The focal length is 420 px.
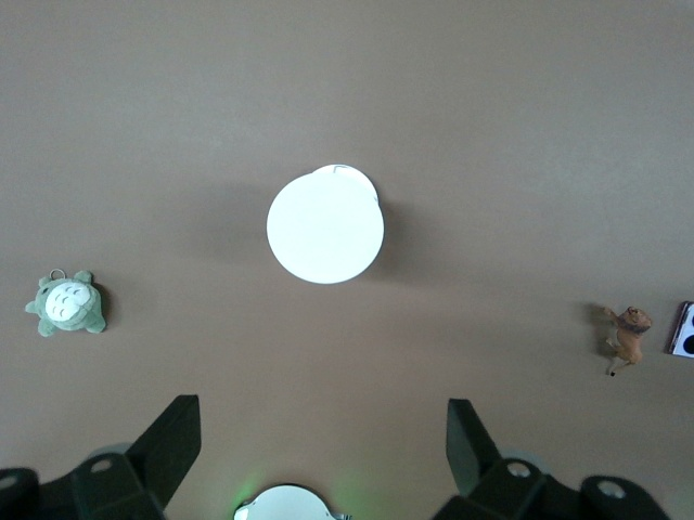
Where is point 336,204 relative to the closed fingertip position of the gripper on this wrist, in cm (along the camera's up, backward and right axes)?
(12.3, -25.7, -0.3)

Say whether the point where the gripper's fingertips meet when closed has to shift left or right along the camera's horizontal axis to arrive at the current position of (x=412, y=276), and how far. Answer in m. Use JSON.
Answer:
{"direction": "right", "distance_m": 0.106}

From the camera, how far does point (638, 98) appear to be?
59.2 cm

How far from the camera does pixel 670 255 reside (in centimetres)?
63.0

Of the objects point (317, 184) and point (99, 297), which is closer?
point (317, 184)

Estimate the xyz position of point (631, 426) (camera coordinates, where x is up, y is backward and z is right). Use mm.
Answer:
(-264, -680, 459)

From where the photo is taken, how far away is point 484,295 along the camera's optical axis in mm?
649

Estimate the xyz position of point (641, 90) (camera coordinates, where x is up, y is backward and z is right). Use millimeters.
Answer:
(247, -590, 413)

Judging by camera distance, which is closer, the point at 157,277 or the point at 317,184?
the point at 317,184

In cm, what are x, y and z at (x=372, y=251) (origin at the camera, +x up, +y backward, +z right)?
(1.3, -42.1, 2.2)

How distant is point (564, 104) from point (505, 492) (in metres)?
0.64

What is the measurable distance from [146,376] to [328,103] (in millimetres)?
525

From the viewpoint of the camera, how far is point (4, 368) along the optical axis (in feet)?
2.29

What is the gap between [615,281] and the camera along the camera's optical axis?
639mm

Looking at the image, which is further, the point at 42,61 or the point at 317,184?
the point at 42,61

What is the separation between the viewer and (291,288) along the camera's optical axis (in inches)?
25.91

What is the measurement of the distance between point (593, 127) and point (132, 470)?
2.259 feet

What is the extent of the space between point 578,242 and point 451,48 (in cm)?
34.1

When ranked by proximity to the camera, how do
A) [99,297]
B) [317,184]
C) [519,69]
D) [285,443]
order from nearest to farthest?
[317,184] < [519,69] < [99,297] < [285,443]

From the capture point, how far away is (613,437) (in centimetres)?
68.4

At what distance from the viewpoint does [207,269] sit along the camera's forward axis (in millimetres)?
657

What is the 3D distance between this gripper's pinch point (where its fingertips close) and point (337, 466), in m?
0.61

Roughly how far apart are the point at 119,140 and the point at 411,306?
0.51 meters

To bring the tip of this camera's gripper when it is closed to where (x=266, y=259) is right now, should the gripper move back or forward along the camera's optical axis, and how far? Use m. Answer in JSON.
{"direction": "forward", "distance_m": 0.487}

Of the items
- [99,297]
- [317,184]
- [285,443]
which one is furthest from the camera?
[285,443]

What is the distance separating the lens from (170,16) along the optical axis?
593 millimetres

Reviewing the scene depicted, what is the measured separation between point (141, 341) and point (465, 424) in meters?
0.67
